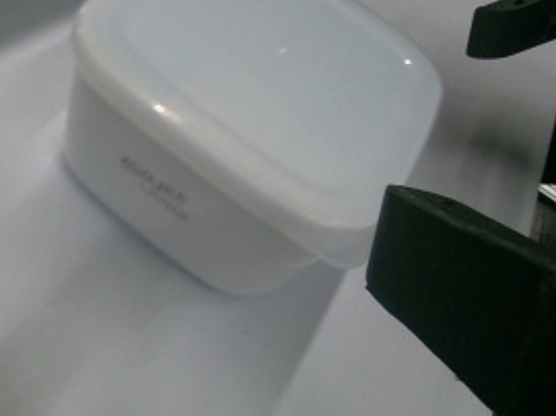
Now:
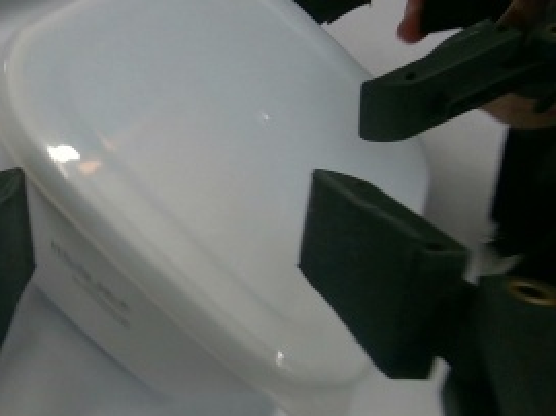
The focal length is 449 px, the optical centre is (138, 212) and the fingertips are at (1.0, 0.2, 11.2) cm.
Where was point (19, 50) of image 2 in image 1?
[88, 15]
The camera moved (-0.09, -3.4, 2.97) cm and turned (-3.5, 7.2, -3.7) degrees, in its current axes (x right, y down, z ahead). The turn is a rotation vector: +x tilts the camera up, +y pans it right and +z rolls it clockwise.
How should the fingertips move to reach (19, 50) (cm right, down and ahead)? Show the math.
Same point in image 1: (88, 15)
Lens distortion: small
With the camera's turn undone = (88, 15) rotated by (3.5, -7.2, 3.7) degrees = (42, -28)
Disparity in y = -28 − 50 = -78 px
Pixels from centre = -28 − 212 = -240 px
Depth = (focal length × move down − pixels from centre × move ahead) / disparity = (449 × (-3.4) − (-240) × 2.97) / (-78) = (-1526.6 − (-712.8)) / (-78) = -813.8 / (-78) = 10.4 cm
Right of the camera = (x − centre x) × depth / focal length = (19 − 138) × 10.4 / 449 = -2.8 cm
Down from the camera = (y − centre y) × depth / focal length = (50 − 212) × 10.4 / 449 = -3.8 cm
Offset = (right, down, depth) − fingertips = (-2.8, -3.8, 10.4) − (1.0, 0.2, 11.2) = (-3.8, -4.0, -0.8) cm
Is that point where the fingertips would close? no
